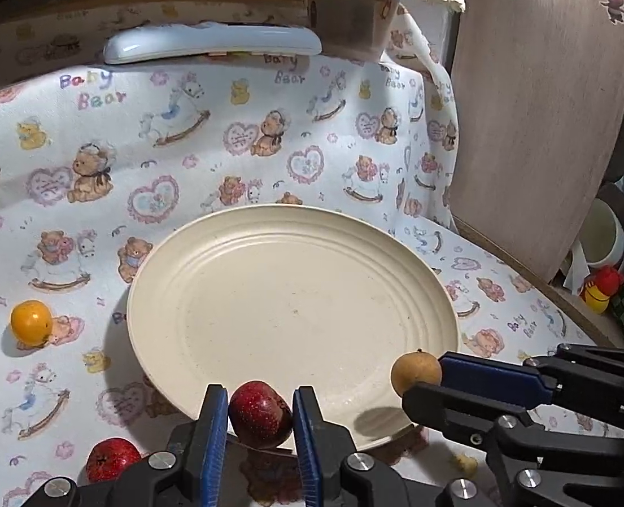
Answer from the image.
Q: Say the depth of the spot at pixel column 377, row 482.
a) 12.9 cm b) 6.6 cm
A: b)
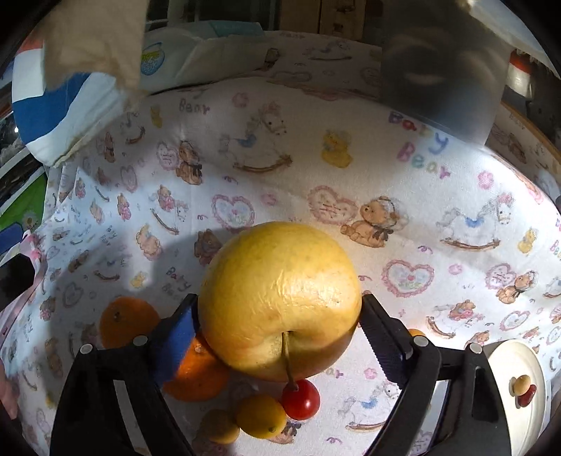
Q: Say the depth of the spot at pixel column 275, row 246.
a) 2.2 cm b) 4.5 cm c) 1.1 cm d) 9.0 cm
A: d)
